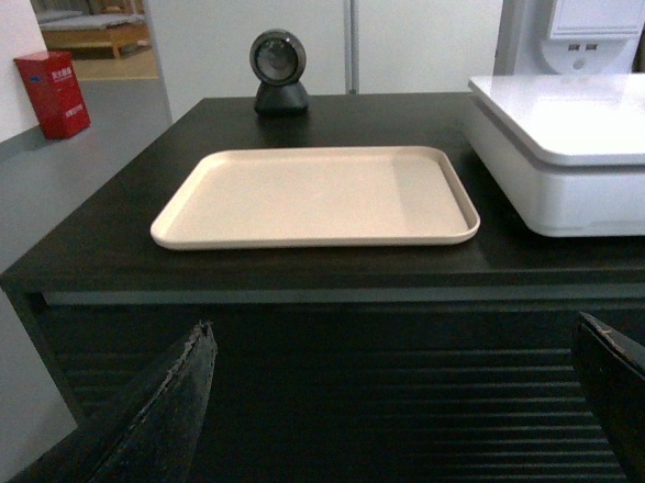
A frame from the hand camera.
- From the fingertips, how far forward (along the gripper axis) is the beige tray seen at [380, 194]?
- Approx. 35.5 centimeters.
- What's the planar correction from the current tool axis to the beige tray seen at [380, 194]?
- 2.6 centimeters to the right, then 14.2 centimeters down.
